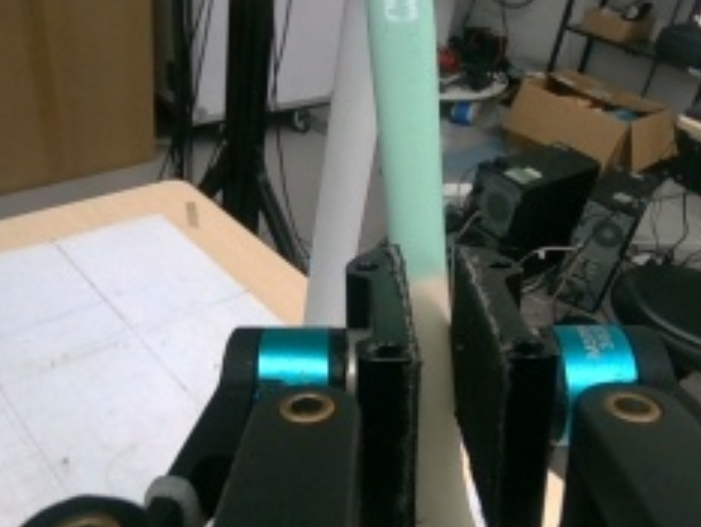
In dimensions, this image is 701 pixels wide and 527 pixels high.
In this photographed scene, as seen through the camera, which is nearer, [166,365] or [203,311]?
[166,365]

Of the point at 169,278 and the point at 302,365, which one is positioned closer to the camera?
the point at 302,365

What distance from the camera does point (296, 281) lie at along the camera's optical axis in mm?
757

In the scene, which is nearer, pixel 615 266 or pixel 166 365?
pixel 166 365

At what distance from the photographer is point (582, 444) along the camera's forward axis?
6.6 cm

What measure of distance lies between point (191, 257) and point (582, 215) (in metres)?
1.378

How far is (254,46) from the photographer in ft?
5.629

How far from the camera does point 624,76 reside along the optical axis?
10.496 ft

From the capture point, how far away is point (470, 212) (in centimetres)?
192.6

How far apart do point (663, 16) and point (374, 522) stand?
11.508ft

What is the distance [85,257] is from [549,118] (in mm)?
2487

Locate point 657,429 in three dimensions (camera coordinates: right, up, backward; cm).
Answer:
(3.0, -1.6, -6.2)

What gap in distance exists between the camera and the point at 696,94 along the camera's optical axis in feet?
9.607

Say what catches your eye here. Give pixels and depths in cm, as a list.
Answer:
- utensil (401, 97): 12.0 cm

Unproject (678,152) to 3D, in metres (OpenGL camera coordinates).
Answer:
(1.462, 0.496, -2.895)

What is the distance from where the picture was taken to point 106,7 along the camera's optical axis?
6.568 feet

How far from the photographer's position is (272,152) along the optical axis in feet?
8.936

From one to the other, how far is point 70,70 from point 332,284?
2.024 m
